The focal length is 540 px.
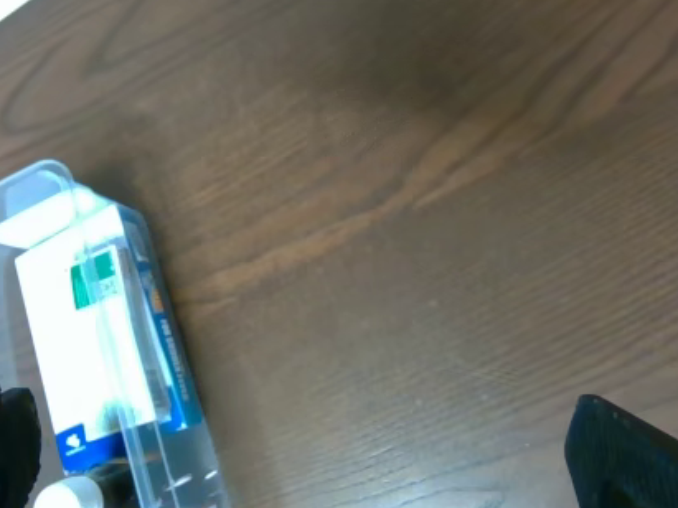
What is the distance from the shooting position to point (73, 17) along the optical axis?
45.6cm

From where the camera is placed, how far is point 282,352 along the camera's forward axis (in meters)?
0.372

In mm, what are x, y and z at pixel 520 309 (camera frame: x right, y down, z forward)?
(111, 34, 339)

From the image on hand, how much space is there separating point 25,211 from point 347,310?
0.234 m

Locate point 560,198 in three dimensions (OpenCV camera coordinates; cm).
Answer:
(13.7, -3.5, 34.1)

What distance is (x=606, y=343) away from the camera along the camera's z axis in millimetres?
325

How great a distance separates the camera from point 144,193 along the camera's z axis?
41.5 cm

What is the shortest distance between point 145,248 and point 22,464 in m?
0.320

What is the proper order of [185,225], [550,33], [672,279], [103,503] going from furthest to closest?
[185,225]
[550,33]
[672,279]
[103,503]

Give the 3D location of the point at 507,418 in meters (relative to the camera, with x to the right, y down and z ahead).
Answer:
(0.101, 0.099, 0.333)

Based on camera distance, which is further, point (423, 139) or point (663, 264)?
point (423, 139)

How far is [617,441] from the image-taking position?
8.3cm

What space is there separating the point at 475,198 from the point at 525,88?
0.079 metres

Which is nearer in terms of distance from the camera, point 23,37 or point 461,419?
point 461,419

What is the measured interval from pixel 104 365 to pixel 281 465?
13.5cm

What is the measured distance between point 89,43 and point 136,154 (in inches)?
4.68

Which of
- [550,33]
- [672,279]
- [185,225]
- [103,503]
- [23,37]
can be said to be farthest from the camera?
[23,37]

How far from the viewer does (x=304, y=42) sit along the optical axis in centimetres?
39.7

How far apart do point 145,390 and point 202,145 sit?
18.7cm

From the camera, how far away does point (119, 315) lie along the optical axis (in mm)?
343

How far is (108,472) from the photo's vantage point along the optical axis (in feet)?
1.092

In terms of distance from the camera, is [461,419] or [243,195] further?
[243,195]

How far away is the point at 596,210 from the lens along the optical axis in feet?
1.101
